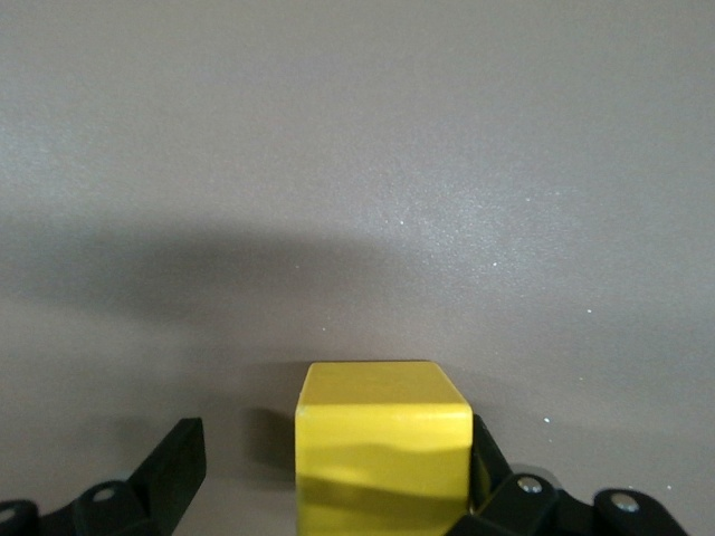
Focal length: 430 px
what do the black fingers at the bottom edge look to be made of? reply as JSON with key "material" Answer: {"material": "plastic"}
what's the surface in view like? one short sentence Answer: It's a plain, smooth grey surface with a few tiny light specks on it.
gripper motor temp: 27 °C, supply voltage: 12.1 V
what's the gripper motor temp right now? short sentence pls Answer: The gripper motor is at 27 °C.
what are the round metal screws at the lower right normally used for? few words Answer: fastening parts together
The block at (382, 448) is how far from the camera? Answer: About 120 millimeters.
